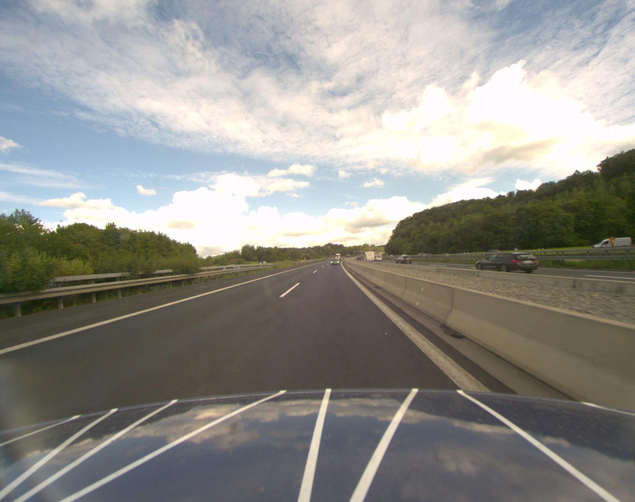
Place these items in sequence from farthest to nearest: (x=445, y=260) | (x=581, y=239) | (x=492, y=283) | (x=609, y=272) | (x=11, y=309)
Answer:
(x=581, y=239)
(x=445, y=260)
(x=609, y=272)
(x=11, y=309)
(x=492, y=283)

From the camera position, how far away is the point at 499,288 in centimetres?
673

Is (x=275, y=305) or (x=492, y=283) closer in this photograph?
(x=492, y=283)

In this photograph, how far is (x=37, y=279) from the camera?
880 cm

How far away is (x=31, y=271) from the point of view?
890cm

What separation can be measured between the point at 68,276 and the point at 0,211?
45277 mm

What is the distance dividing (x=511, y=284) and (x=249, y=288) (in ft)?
41.0

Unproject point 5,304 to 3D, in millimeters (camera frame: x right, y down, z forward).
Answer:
(-9678, 1663, 8381)

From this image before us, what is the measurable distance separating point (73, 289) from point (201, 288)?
5685 millimetres

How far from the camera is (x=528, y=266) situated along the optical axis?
14.8 m

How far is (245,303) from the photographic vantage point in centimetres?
1000

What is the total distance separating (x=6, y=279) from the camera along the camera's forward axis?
8.02 metres

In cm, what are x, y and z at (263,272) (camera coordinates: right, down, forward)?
(-680, 275, 3302)

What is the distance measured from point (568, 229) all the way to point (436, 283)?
93195 millimetres

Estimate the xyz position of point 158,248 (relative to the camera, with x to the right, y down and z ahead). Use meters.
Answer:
(-41.37, -0.63, 69.31)

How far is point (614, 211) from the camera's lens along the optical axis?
70.6 meters

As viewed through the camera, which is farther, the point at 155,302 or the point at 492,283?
the point at 155,302

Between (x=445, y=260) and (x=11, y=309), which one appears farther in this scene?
(x=445, y=260)

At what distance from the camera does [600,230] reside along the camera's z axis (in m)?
71.7

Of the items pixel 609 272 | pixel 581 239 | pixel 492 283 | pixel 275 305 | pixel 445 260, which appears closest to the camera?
pixel 492 283

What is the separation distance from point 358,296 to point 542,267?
37.3 ft

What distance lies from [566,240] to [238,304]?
9754 centimetres

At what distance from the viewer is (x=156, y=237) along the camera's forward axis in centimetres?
6741
